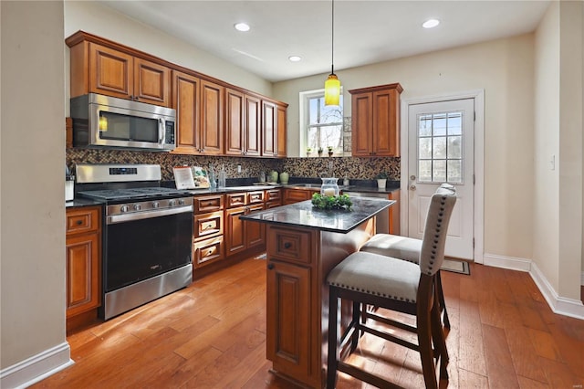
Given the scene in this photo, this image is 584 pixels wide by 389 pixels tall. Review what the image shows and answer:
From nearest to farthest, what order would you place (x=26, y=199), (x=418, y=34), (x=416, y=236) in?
(x=26, y=199) < (x=418, y=34) < (x=416, y=236)

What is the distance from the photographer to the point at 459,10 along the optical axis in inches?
115

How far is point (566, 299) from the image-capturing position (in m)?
2.39

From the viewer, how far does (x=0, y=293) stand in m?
1.53

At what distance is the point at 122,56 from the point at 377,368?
3275 mm

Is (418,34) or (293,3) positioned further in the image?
(418,34)

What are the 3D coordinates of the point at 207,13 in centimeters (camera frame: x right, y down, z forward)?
(-86, -185, 298)

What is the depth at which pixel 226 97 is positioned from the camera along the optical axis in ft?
12.6

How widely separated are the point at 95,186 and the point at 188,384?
206cm

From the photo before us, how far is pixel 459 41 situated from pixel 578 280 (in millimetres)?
2887

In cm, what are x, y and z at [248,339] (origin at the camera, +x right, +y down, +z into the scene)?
(-30, 101, 204)

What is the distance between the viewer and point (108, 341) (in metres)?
2.01

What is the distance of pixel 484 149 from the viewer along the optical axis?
363 centimetres

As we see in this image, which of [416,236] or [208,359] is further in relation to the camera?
[416,236]

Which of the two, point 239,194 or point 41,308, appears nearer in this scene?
point 41,308

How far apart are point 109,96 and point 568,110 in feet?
12.9

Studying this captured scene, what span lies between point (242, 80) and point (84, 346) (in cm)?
394

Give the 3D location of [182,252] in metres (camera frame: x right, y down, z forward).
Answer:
(-1.10, 0.58, 2.90)

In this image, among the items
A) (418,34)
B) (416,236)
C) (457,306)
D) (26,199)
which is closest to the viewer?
(26,199)

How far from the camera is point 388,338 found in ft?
5.65

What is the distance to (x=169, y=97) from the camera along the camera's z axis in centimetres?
316

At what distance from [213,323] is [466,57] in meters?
4.22

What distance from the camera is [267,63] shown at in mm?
4375
